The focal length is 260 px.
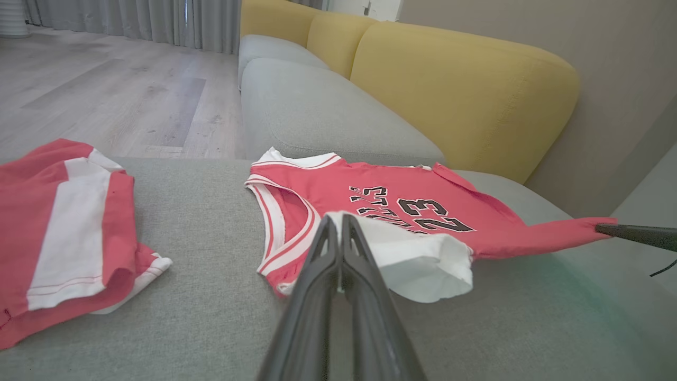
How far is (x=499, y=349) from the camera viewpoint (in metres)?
0.24

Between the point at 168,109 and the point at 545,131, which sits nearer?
the point at 545,131

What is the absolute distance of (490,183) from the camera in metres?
0.59

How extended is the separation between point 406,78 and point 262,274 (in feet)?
3.53

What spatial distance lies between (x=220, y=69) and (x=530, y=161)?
252.7 centimetres

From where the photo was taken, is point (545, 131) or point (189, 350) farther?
point (545, 131)

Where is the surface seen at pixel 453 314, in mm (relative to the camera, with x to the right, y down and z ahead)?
(115, 113, 257)

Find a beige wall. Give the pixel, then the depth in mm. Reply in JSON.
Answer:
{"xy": [608, 32], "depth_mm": 695}

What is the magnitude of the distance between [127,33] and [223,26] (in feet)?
3.25

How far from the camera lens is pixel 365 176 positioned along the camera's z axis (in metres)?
0.45

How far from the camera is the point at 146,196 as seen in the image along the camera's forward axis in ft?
0.97

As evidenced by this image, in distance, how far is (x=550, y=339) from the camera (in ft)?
0.87

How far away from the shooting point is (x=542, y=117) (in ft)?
2.40

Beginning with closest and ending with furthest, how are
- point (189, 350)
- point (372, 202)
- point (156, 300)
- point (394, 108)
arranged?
point (189, 350), point (156, 300), point (372, 202), point (394, 108)

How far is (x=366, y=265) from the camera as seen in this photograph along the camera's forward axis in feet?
0.26

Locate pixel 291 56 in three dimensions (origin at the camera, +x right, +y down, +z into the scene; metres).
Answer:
(-0.295, -0.909, 1.598)

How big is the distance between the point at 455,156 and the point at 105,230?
0.87m

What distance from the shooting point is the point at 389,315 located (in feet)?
0.21
